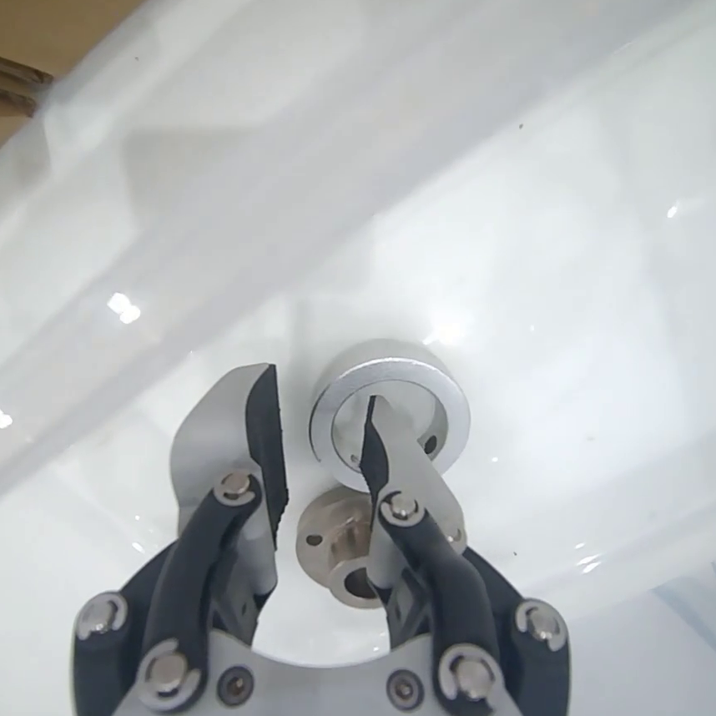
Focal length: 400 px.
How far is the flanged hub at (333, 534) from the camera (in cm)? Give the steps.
Actual size ≈ 4.2 cm
Opposite edges: (329, 490), (340, 602)
Apparent size = √((340 - 329)² + (602 - 490)²) = 113 px
Distance = focal length × actual size / apparent size = 400 × 4.2 / 113 = 14.9 cm
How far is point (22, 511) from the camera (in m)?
0.163
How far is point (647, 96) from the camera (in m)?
0.095
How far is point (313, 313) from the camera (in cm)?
12.4
